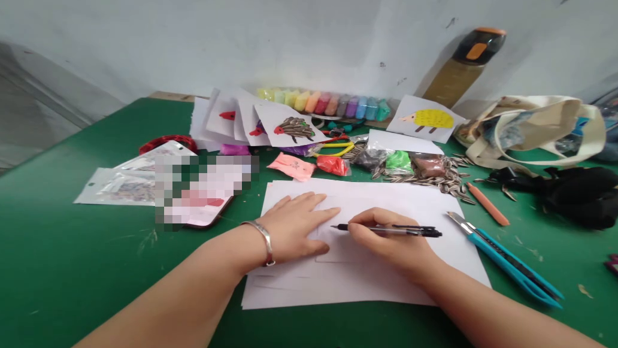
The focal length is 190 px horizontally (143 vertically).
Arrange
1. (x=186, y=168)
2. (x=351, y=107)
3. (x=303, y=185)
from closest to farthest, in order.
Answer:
(x=303, y=185)
(x=186, y=168)
(x=351, y=107)

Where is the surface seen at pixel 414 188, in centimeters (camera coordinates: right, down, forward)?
(19.3, 3.6, 31.9)

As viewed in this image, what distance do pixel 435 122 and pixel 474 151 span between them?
0.397 feet

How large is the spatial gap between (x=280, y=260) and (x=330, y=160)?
0.731 feet

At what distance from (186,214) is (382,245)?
26.3 centimetres

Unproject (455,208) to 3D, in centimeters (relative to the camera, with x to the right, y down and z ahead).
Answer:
(25.0, 7.8, 29.0)

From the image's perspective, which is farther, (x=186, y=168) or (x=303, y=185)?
(x=186, y=168)

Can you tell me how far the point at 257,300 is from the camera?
0.684 feet

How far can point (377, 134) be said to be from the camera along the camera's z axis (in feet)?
1.373

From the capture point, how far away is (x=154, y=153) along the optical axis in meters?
0.359

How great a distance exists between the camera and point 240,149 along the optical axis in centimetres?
36.5

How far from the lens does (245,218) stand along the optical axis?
0.910ft

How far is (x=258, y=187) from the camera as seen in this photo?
325 millimetres

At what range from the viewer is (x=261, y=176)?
33.9 cm

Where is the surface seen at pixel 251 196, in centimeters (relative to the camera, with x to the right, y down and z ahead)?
(-9.2, 4.9, 31.0)

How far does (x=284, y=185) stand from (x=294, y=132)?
13.9 centimetres

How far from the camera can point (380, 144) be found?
375 millimetres

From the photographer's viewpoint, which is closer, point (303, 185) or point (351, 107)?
point (303, 185)

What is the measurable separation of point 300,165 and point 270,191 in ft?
0.277

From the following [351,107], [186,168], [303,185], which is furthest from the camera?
[351,107]

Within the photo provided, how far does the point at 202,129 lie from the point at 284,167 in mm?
148

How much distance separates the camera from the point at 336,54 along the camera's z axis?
0.403 metres
